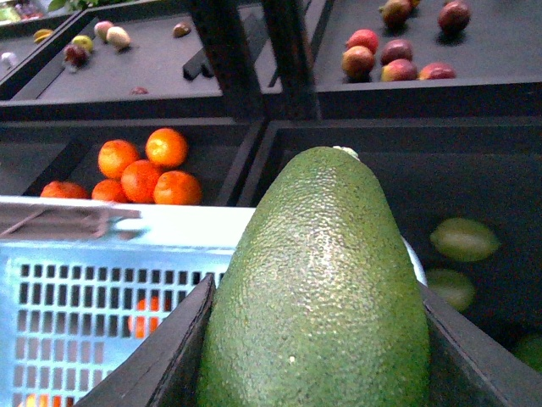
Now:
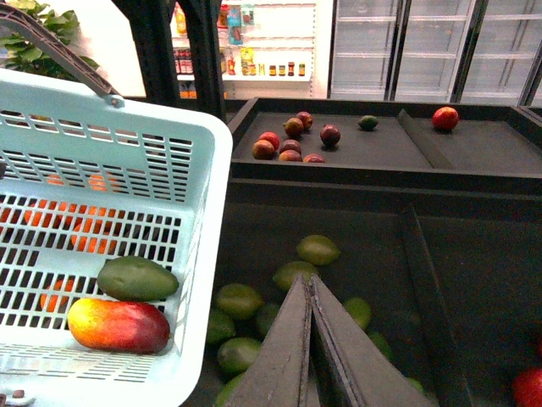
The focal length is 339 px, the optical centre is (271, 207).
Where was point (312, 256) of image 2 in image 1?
[457, 252]
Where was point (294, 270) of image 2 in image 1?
[434, 281]
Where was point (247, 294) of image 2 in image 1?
hidden
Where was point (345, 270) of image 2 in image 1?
[506, 268]
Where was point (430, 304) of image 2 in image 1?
out of view
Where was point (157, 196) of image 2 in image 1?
hidden
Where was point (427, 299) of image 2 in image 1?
out of view
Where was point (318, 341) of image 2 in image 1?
on the gripper
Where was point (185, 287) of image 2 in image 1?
out of view
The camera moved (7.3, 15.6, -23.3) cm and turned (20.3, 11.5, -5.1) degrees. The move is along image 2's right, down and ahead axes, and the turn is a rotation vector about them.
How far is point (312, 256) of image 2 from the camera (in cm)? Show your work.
In image 1: (457, 252)
Lens distortion: small
Corrected for the turn = (457, 252) rotated by (-20.3, -11.5, 5.1) degrees = (382, 391)
Parallax in y = 391 - 256 = 135 px
Pixels from centre = 391 - 207 = 184 px
Depth = (focal length * move down - pixels from centre * move ahead) / parallax = (339 * 15.6 - 184 * (-23.3)) / 135 = (5288.4 - (-4287.2)) / 135 = 9575.6 / 135 = 70.9 cm
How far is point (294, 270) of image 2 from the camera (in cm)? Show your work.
In image 1: (434, 281)
Lens distortion: small
Corrected for the turn = (434, 281) rotated by (-20.3, -11.5, 5.1) degrees = (362, 425)
Parallax in y = 425 - 270 = 155 px
Pixels from centre = 425 - 207 = 218 px
Depth = (focal length * move down - pixels from centre * move ahead) / parallax = (339 * 15.6 - 218 * (-23.3)) / 155 = (5288.4 - (-5079.4)) / 155 = 10367.8 / 155 = 66.9 cm
